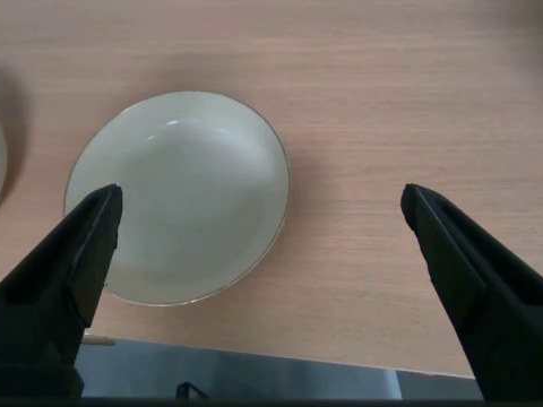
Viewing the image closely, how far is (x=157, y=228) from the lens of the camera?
0.773ft

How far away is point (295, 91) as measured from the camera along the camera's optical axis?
11.11 inches

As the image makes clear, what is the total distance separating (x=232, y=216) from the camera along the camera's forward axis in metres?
0.237

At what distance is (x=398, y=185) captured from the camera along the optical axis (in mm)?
240

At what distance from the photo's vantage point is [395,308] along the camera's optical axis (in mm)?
207

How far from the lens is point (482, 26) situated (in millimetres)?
299

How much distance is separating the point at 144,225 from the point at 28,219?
87 mm

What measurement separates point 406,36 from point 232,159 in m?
0.172

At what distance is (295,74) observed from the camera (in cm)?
29.0

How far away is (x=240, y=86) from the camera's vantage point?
11.37 inches

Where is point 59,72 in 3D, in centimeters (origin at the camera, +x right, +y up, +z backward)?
(-18.8, 11.6, -31.2)

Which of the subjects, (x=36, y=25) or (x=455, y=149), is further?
(x=36, y=25)

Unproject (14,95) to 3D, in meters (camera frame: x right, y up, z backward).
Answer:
(-0.225, 0.095, -0.303)

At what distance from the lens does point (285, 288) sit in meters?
0.215

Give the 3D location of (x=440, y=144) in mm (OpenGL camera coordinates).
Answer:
(110, 39, -253)

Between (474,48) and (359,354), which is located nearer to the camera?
(359,354)

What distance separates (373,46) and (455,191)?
135 millimetres

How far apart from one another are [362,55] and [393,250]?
0.523ft

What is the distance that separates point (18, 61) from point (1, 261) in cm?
20.3

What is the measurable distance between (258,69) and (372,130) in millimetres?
104

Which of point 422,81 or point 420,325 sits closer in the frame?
point 420,325
